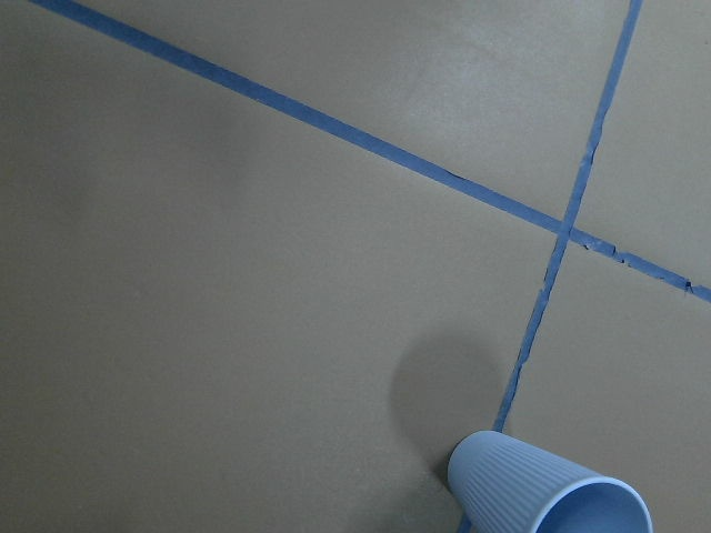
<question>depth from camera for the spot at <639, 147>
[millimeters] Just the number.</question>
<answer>389</answer>
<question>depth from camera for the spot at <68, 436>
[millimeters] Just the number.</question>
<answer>288</answer>
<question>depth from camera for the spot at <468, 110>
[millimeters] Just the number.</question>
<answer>346</answer>
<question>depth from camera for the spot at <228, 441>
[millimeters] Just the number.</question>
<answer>314</answer>
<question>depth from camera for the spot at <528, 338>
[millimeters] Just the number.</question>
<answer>371</answer>
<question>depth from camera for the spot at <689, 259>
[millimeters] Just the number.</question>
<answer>410</answer>
